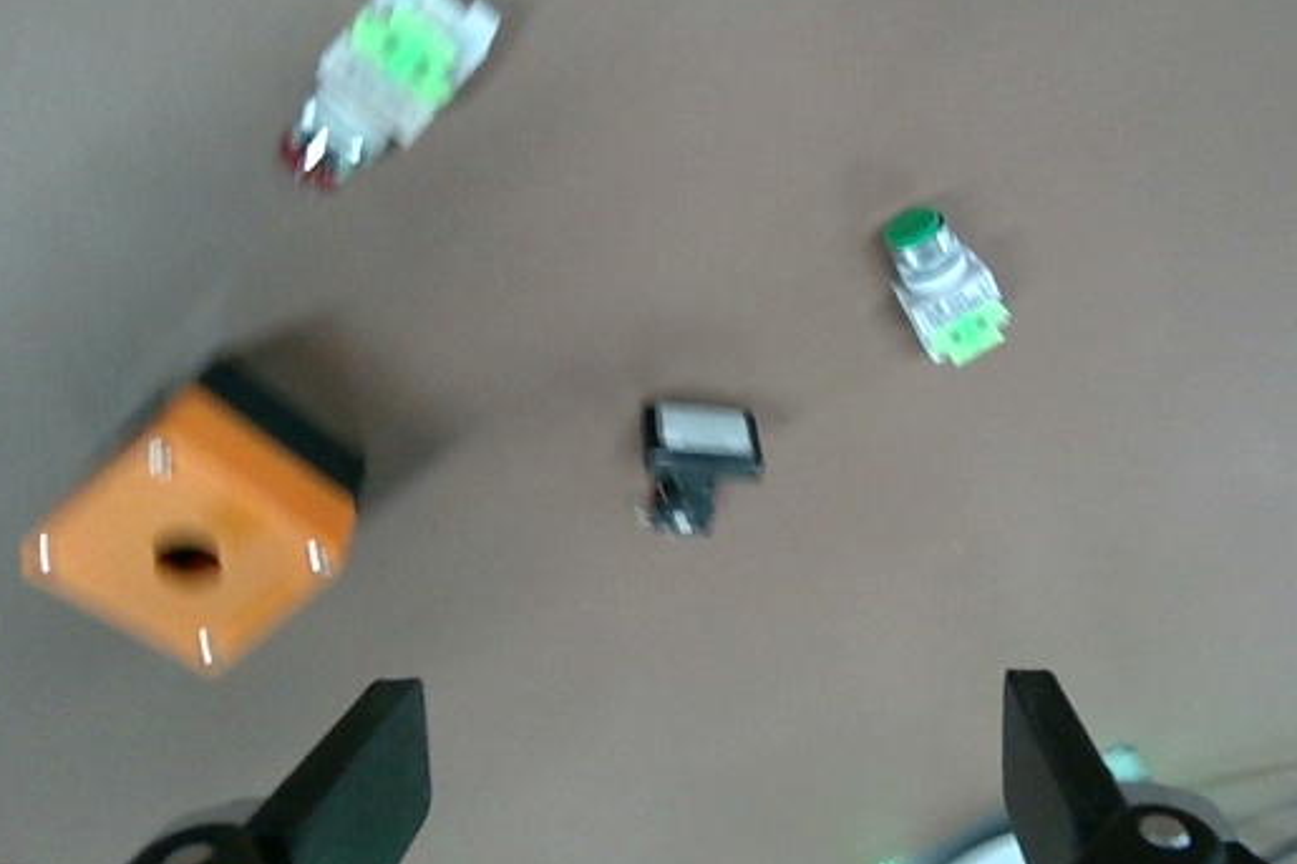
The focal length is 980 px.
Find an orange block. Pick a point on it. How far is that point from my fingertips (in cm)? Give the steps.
Where the fingertips would meet: pixel (722, 692), depth: about 16.4 cm
Orange block: pixel (212, 527), depth: about 33.9 cm
Forward = object depth - fingertip depth = 33.9 - 16.4 = 17.5 cm
Right of the fingertips: about -19.0 cm
Down from the fingertips: about 0.9 cm
Total distance = sqrt(forward^2 + right^2 + down^2) = sqrt(17.5^2 + (-19.0)^2 + 0.9^2) = 25.8 cm
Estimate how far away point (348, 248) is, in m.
0.370
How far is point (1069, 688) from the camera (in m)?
0.576
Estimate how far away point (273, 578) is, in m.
0.353
